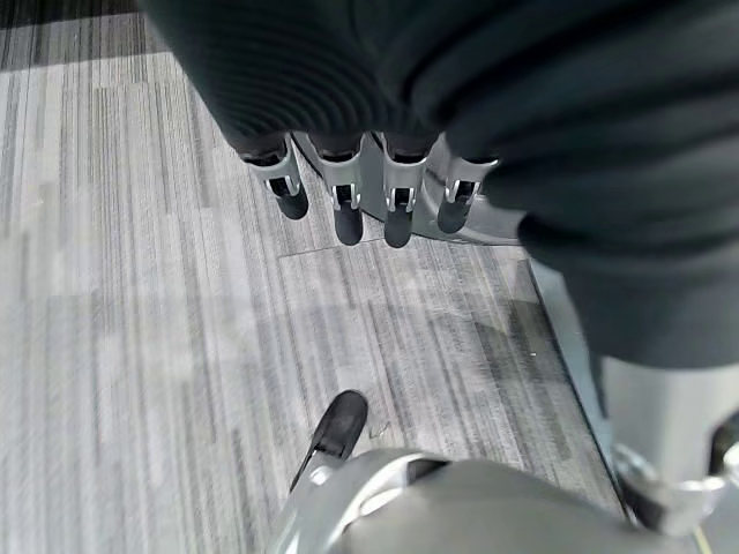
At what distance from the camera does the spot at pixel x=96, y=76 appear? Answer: 65.9 centimeters
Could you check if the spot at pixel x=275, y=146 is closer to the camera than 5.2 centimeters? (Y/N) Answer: N
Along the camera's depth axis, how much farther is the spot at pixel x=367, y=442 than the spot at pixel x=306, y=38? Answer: 47.4 centimeters
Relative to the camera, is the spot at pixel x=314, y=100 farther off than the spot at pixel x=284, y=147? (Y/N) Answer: N
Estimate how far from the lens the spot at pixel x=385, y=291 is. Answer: 59.9 centimeters
